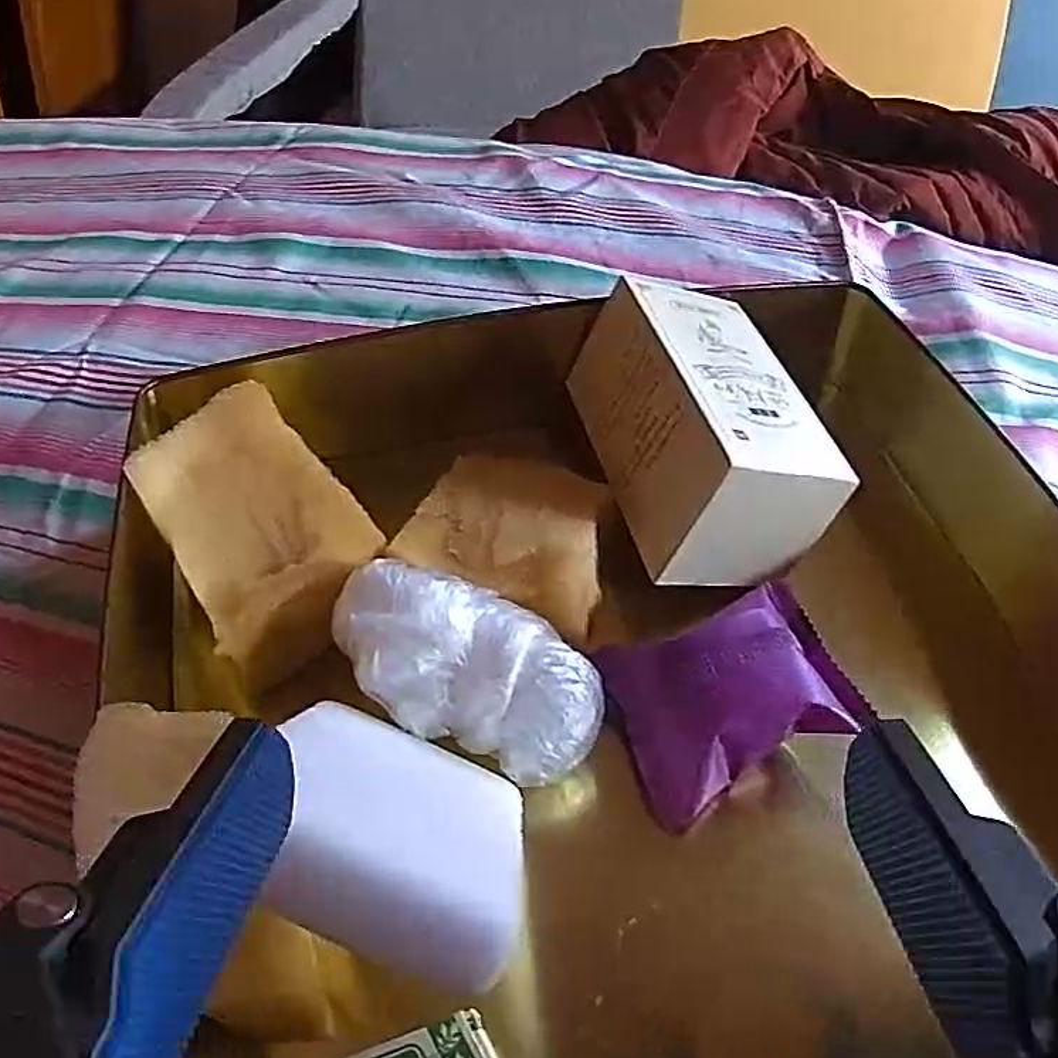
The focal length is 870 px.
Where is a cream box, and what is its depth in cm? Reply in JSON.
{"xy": [697, 434], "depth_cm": 24.9}
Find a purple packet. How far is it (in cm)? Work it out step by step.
Position in the image: (716, 702)
Edge pixels: (627, 749), (814, 635)
Apparent span = sqrt((814 - 627)^2 + (749 - 635)^2) = 219 px
Actual span: about 6.1 cm
Distance from the camera = focal length * actual span / apparent span = 870 * 6.1 / 219 = 24.2 cm
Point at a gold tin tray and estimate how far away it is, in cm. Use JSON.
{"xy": [1010, 519], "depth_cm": 26.6}
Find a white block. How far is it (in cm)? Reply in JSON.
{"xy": [402, 840], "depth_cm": 15.4}
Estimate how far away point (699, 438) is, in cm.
24.7
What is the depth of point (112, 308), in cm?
38.5
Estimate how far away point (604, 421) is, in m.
0.29
